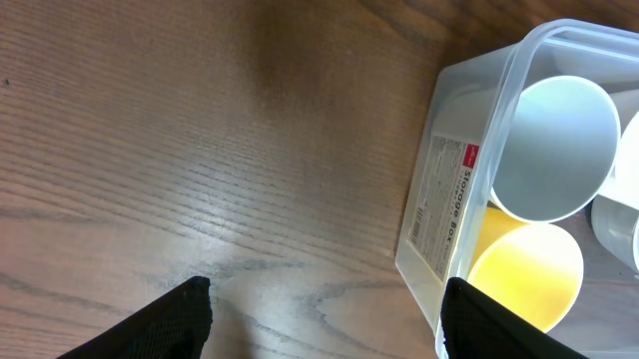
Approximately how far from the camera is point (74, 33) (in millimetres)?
194

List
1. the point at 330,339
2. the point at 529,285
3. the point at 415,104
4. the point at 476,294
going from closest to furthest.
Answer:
the point at 476,294 → the point at 529,285 → the point at 415,104 → the point at 330,339

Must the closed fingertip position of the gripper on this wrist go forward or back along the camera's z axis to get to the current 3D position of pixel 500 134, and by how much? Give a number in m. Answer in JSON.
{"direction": "forward", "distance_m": 0.056}

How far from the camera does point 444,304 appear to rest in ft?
0.308

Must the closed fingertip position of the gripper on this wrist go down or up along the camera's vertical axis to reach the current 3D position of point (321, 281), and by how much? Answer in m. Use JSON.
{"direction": "down", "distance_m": 0.049}

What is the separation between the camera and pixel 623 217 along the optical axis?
0.798 feet

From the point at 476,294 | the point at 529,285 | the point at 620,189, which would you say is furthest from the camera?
the point at 529,285

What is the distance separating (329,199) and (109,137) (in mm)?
156

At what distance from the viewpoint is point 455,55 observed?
0.236m

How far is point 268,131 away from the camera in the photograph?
0.746 ft

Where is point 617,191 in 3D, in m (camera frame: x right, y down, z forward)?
(0.168, 0.007, 0.183)

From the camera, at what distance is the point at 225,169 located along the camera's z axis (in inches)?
9.02

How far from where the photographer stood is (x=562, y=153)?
19.6 cm

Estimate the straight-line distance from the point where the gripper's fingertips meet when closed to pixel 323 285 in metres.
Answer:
0.177

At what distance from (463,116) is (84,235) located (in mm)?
261

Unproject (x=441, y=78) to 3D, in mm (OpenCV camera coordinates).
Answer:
(87, -74, 235)

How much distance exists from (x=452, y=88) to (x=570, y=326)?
281 millimetres

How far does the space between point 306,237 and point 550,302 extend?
0.541 ft

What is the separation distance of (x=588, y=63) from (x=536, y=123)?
4.9 centimetres

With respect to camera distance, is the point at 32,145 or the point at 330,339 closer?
the point at 32,145

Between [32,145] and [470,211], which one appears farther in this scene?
[32,145]

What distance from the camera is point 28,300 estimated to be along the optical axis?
22.8 centimetres

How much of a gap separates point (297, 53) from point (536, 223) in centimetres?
17.8

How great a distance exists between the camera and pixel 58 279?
228mm

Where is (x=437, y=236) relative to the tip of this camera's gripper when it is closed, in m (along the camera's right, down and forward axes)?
(0.067, -0.001, 0.091)

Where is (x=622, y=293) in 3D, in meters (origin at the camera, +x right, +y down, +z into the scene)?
(0.299, 0.114, 0.320)
